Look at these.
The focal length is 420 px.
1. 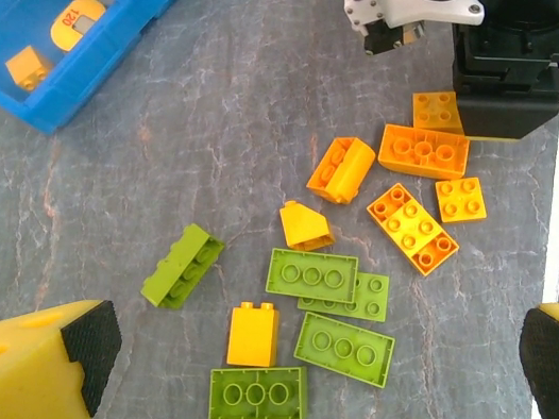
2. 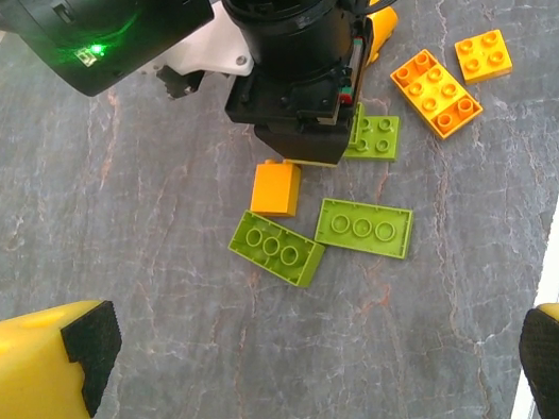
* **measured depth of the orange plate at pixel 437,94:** 285mm.
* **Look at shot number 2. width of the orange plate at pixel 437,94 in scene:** 33mm.
